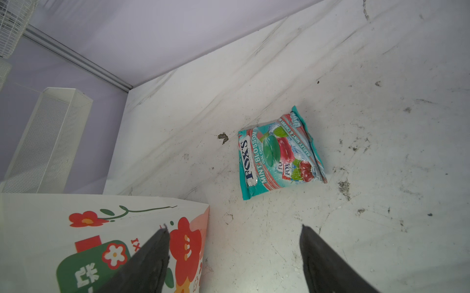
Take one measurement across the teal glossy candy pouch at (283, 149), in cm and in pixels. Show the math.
Real size ≈ 14.0 cm
Edge pixels: (239, 159), (313, 143)
Size in pixels = sqrt((313 - 239)^2 + (159 - 143)^2) = 76 px
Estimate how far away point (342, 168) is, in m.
0.264
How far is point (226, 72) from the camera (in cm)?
45.8
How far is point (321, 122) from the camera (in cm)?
30.0
